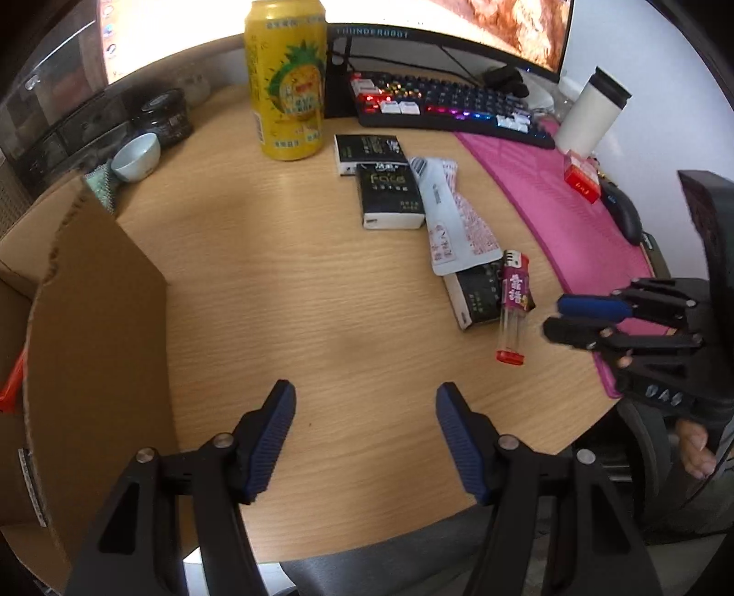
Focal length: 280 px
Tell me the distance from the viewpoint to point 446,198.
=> 7.1 inches
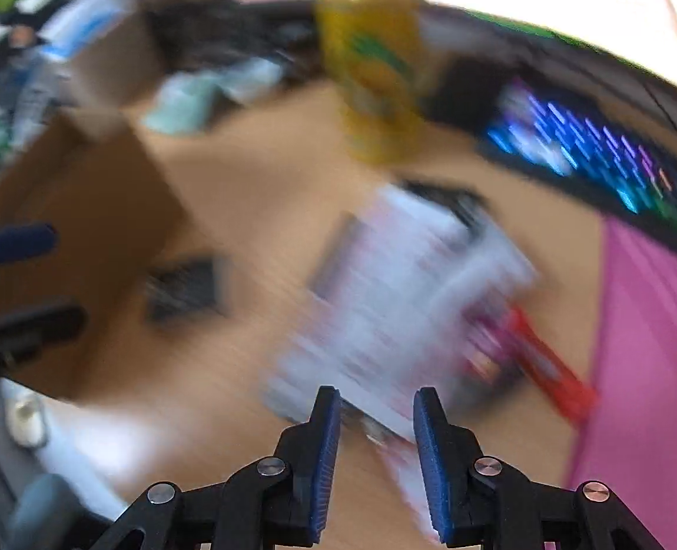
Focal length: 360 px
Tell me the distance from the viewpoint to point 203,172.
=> 13.4 inches
